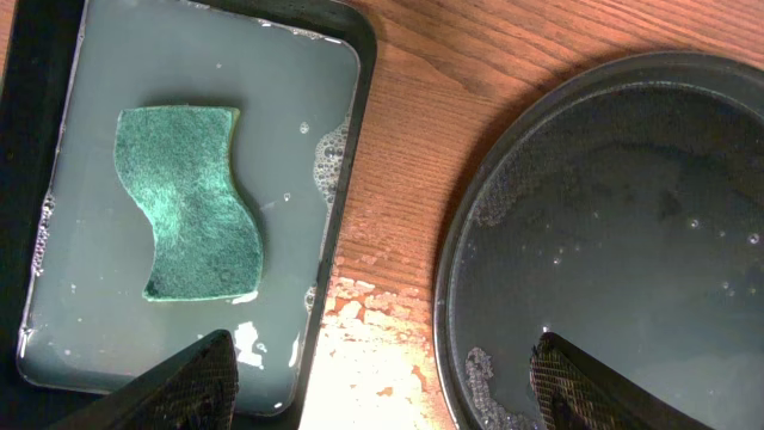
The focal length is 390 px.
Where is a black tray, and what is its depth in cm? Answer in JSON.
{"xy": [621, 227], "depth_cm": 28.8}
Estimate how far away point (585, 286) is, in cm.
28.7
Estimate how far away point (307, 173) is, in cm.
25.8
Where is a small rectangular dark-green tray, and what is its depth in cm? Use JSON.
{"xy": [347, 72], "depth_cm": 25.8}
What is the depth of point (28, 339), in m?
0.241
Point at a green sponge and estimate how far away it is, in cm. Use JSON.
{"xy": [186, 203], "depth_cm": 22.2}
